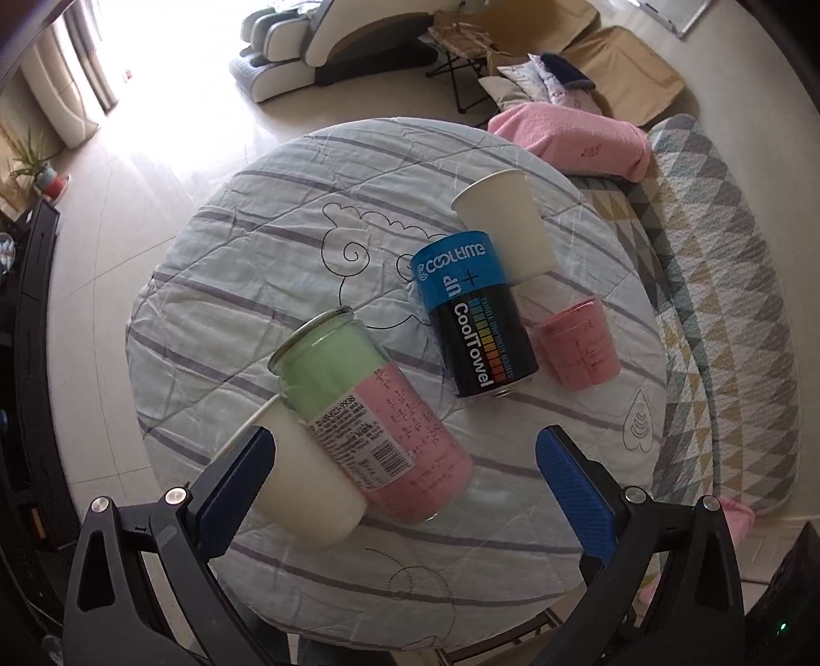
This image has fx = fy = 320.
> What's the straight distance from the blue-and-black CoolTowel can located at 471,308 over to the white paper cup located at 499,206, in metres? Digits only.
0.093
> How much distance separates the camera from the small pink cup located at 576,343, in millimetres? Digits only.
214
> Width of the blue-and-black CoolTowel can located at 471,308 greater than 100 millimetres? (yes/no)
No
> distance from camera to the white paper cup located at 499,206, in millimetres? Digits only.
223
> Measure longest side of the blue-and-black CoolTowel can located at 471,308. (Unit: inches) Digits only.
4.3
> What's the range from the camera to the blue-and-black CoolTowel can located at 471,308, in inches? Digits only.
7.8
